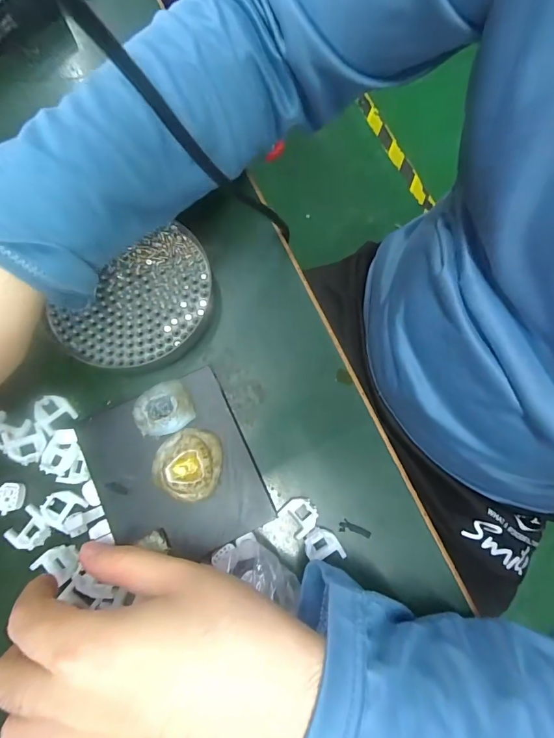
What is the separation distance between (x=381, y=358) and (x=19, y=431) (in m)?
0.32

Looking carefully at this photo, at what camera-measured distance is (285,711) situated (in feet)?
0.49

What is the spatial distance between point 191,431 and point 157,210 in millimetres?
139

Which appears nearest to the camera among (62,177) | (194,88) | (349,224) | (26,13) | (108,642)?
(108,642)

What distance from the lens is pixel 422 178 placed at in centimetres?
118.9

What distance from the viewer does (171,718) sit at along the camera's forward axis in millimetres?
150

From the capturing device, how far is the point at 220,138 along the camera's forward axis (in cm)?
24.0

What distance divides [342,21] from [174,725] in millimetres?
345

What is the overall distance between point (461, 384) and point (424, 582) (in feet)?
0.51

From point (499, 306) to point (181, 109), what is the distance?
0.25 m

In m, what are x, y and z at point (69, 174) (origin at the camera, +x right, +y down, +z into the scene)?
(-0.096, -0.090, 0.179)

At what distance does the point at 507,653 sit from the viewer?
0.666ft

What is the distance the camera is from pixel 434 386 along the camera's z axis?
347mm

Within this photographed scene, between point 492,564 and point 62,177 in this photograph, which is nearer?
point 62,177

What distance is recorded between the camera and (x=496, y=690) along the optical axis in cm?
18.1

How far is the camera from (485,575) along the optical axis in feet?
1.34

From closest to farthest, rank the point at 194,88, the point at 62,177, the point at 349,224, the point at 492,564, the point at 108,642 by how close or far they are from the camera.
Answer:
the point at 108,642 < the point at 62,177 < the point at 194,88 < the point at 492,564 < the point at 349,224

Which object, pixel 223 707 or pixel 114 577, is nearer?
pixel 223 707

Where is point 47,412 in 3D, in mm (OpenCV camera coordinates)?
(-149, 28, 252)

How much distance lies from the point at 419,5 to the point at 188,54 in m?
0.12

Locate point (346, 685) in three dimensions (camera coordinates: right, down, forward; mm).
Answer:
(28, 127, 156)

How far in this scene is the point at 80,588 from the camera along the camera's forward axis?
0.753 ft

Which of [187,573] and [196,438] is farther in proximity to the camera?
[196,438]
